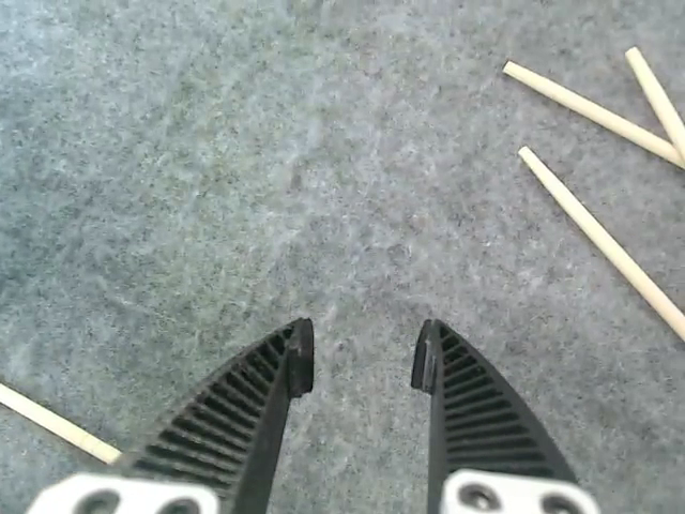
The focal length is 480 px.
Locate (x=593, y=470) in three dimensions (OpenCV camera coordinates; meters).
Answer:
(0.082, 0.073, 0.165)

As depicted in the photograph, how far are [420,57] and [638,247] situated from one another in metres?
0.114

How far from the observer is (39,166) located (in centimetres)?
21.3

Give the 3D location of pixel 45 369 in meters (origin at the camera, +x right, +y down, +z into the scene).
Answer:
(-0.123, 0.045, 0.193)

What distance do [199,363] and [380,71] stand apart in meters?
0.140

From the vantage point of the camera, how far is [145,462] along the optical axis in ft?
0.262

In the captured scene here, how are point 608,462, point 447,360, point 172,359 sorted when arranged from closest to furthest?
point 447,360 → point 608,462 → point 172,359

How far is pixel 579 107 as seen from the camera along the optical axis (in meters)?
0.188

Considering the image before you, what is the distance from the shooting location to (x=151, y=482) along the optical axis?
7.6cm

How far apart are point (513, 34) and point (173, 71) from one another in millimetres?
147

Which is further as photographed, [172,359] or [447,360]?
[172,359]

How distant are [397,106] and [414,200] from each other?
4.1 cm

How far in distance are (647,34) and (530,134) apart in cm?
6.4

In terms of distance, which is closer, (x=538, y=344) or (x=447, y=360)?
(x=447, y=360)

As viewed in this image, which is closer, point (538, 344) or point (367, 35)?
point (538, 344)

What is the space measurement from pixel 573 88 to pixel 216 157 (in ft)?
0.485

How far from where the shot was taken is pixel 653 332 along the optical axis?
0.563ft

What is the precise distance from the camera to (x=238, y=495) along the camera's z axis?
0.253ft

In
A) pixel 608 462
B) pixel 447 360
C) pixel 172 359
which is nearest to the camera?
pixel 447 360

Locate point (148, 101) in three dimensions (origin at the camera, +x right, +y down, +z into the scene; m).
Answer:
(-0.090, -0.069, 0.213)

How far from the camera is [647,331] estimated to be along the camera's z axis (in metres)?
0.172

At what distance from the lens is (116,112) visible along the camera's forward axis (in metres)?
0.214

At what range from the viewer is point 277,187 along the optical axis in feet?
0.652
